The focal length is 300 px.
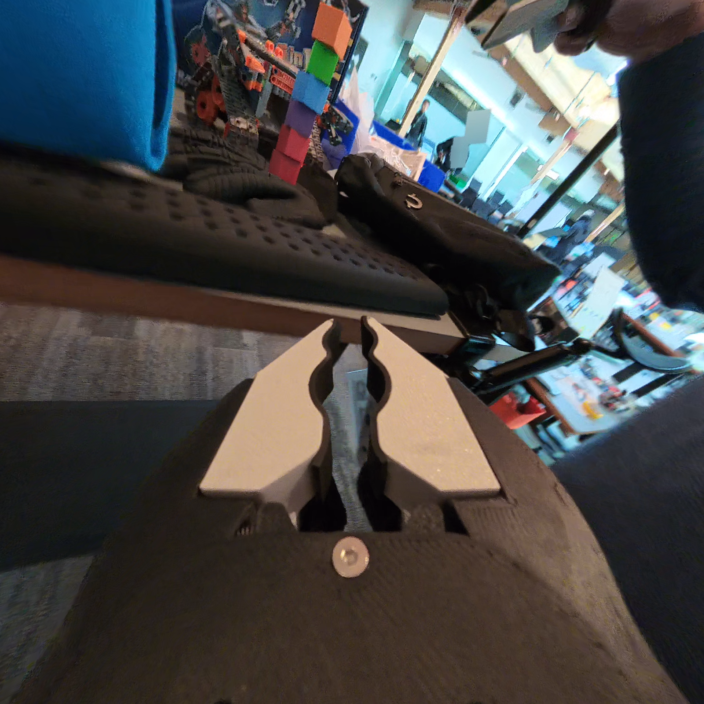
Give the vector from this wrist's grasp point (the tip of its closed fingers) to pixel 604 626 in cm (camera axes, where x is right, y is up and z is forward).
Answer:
(3.8, -5.7, -10.7)

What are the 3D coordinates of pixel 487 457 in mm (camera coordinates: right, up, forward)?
(32, -25, 70)

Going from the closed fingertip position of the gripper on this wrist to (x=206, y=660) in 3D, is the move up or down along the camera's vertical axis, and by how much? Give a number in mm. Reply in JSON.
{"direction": "down", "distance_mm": 56}

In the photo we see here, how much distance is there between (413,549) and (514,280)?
42.2 cm

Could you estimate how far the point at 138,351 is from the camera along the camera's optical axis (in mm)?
1301

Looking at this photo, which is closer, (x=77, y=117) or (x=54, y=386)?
(x=77, y=117)

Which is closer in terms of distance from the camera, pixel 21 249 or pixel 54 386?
pixel 21 249

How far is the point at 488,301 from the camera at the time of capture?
1.303 ft

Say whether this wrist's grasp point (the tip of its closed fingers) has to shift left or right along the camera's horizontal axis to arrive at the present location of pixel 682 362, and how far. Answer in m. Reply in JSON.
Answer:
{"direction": "right", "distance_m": 0.432}

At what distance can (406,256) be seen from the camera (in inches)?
17.00

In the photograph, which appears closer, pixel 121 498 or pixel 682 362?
pixel 682 362

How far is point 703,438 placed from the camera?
0.623 ft

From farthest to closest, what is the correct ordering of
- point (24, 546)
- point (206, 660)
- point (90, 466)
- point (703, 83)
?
point (90, 466) > point (24, 546) > point (703, 83) > point (206, 660)

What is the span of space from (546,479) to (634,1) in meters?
0.390

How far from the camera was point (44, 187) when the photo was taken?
0.505ft

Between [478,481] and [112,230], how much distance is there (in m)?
0.211

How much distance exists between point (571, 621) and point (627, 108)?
423 mm

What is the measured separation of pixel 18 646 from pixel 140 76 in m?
1.185

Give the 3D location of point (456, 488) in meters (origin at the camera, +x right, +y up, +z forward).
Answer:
(0.022, -0.029, 0.064)

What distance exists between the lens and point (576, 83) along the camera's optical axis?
4580mm

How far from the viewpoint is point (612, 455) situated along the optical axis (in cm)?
21.8

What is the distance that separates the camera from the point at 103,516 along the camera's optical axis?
89.6cm

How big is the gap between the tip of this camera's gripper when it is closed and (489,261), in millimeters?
309

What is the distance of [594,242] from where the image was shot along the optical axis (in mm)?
4749

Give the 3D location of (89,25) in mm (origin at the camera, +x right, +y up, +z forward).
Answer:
(-128, 160, 145)

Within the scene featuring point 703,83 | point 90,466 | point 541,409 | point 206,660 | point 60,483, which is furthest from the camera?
point 541,409
